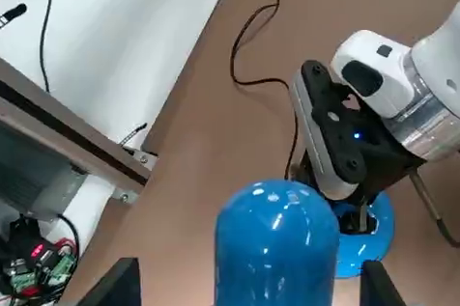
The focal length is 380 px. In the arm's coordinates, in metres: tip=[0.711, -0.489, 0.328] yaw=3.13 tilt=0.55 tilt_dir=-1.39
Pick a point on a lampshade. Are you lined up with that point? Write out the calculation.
Lampshade: pixel (275, 259)
Going straight down, the gripper lands at: (252, 264)
Offset right in the picture ~ 0.012 m
Offset up in the picture ~ 0.000 m
Picture right, in the arm's axes = (cos(yaw), sin(yaw)) = (cos(3.13), sin(3.13)) = (-1.000, 0.012)
Picture up, in the arm's axes = (-sin(yaw), cos(yaw)) = (-0.012, -1.000)
Move = offset right * picture right + offset up * picture up = 0.012 * (-1.000, 0.012) + 0.000 * (-0.012, -1.000) = (-0.012, 0.000) m
New position = tip + move = (0.711, -0.489) + (-0.012, 0.000) = (0.699, -0.489) m
Length of the move = sqrt((-0.012)**2 + 0.000**2) = 0.012 m
Lined up (within 0.02 m)? 0.012 < 0.02, so yes
